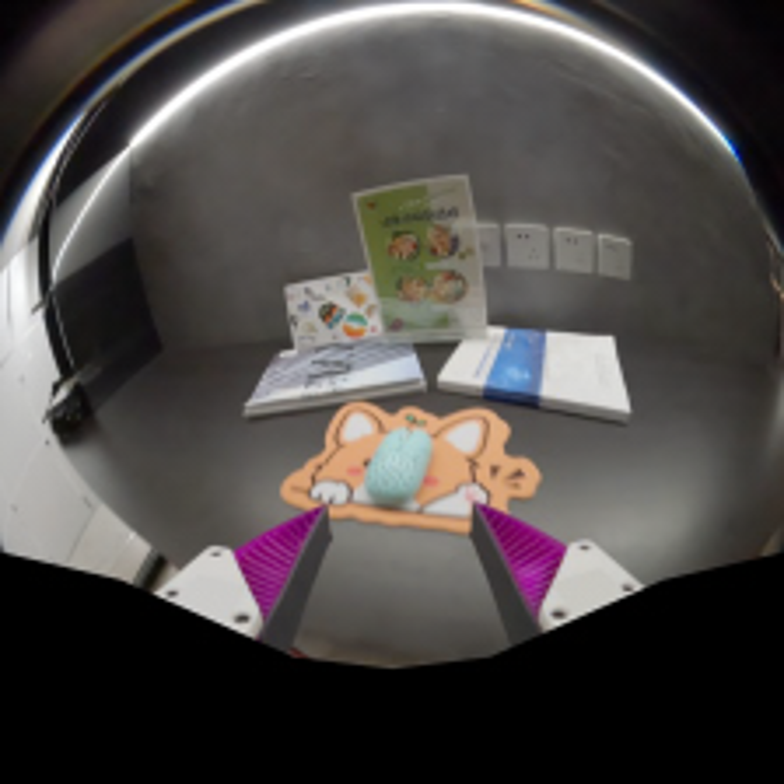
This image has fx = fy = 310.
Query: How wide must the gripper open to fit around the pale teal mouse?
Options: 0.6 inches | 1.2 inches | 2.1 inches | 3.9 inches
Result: 2.1 inches
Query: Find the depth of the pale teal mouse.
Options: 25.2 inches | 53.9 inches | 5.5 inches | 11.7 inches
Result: 11.7 inches
